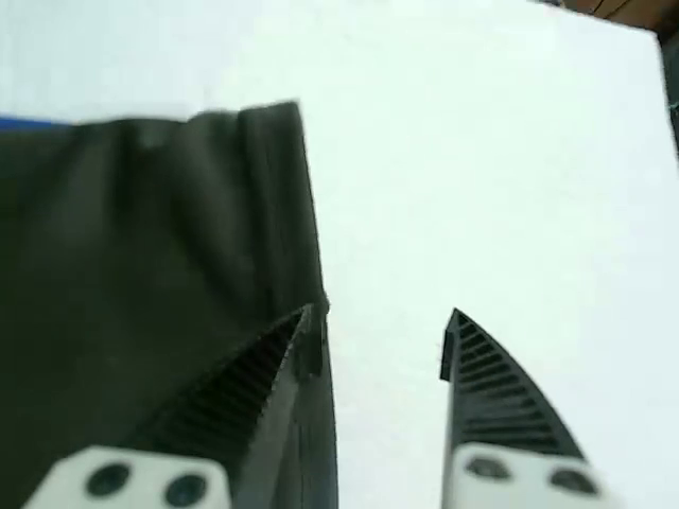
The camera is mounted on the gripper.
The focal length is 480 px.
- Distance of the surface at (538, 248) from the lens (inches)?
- 9.9 inches
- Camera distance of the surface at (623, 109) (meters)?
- 0.299 meters
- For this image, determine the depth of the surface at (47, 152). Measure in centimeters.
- 17.7 centimeters
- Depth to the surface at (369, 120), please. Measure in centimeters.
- 23.4 centimeters
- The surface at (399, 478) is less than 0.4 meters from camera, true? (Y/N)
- Y
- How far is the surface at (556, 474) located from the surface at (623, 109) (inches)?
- 11.5 inches
